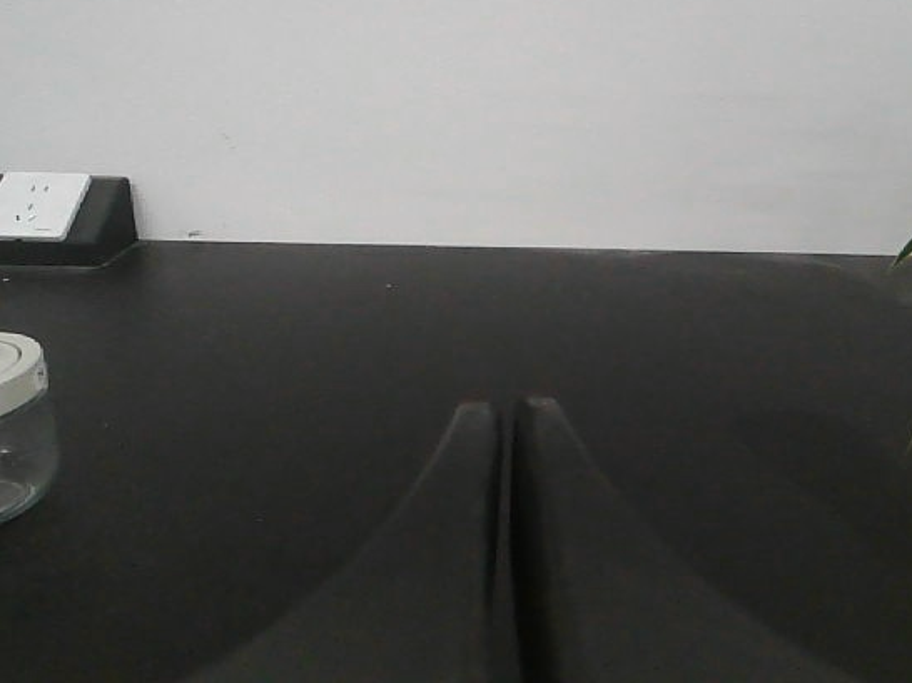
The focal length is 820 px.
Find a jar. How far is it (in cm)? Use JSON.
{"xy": [2, 423], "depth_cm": 39.1}
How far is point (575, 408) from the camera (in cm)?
54.3
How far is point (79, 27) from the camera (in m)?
0.80
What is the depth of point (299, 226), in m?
0.86
